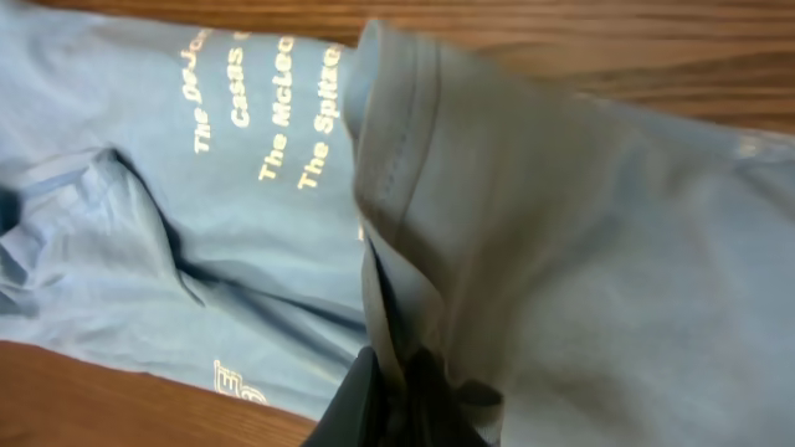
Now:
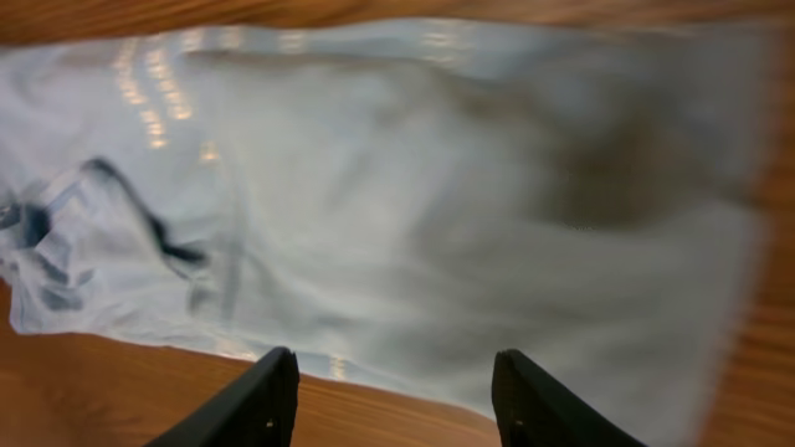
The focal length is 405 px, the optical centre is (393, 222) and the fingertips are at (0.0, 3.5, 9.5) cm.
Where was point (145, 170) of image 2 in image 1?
[177, 175]
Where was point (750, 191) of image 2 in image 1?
out of view
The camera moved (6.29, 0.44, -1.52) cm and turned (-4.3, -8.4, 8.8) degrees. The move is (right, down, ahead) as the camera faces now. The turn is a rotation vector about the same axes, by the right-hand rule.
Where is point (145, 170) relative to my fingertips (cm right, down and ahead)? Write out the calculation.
Same point in image 1: (177, 175)
Lens distortion: small
Without the rotation = (177, 175) rotated by (4.3, 8.4, -8.8) degrees = (240, 175)
Disparity in x = 240 − 145 = 95 px
Pixels from centre = 240 − 393 = -153 px
Depth = (focal length × move right − pixels from centre × move ahead) ÷ disparity = (405 × 6.29 − (-153) × (-1.52)) ÷ 95 = (2547.45 − 232.56) ÷ 95 = 2314.89 ÷ 95 = 24.4 cm
Right of the camera ≈ -15.1 cm
Down from the camera ≈ -3.1 cm
From the fingertips = (right, down, depth) − fingertips = (-15.1, -3.1, 24.4) − (0.0, 3.5, 9.5) = (-15.1, -6.6, 14.9) cm
Would the fingertips close on that exact spot? no
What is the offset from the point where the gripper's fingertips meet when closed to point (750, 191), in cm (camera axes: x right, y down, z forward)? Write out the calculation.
Same point in image 1: out of view, so can't triangulate
Estimated depth ≈ 13.0 cm
Right of the camera = (x − centre x) × depth ÷ focal length = (750 − 393) × 13.0 ÷ 405 = 11.5 cm
Down from the camera = (y − centre y) × depth ÷ focal length = (191 − 222) × 13.0 ÷ 405 = -1.0 cm
From the fingertips = (right, down, depth) − fingertips = (11.5, -1.0, 13.0) − (0.0, 3.5, 9.5) = (11.5, -4.5, 3.5) cm
Would the fingertips close on that exact spot? no
